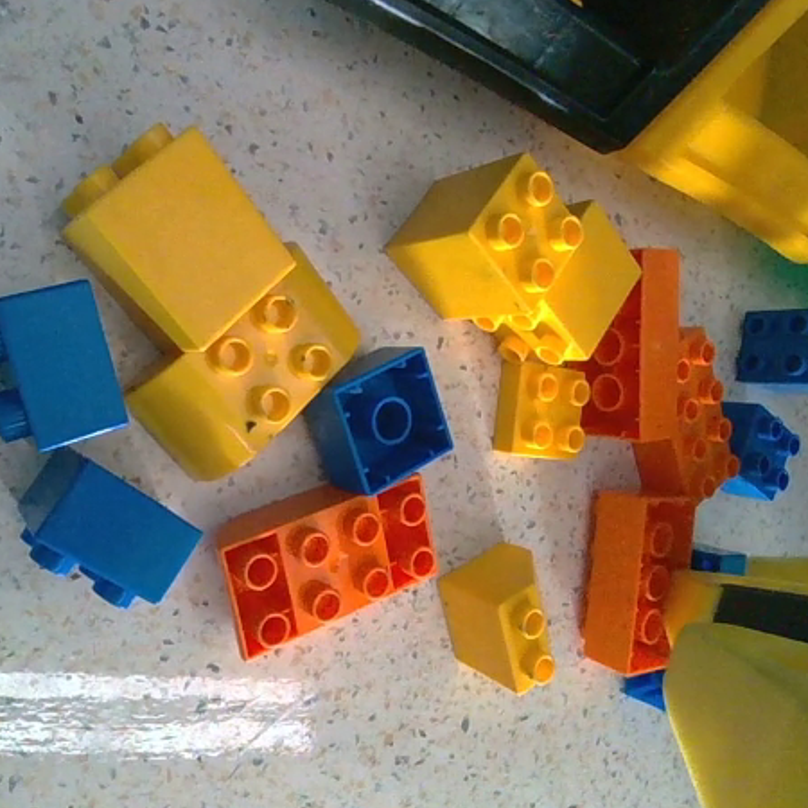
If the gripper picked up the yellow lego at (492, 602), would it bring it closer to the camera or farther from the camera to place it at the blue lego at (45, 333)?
closer
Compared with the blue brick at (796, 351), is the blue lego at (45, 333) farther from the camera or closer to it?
closer
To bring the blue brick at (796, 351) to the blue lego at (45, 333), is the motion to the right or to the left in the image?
left
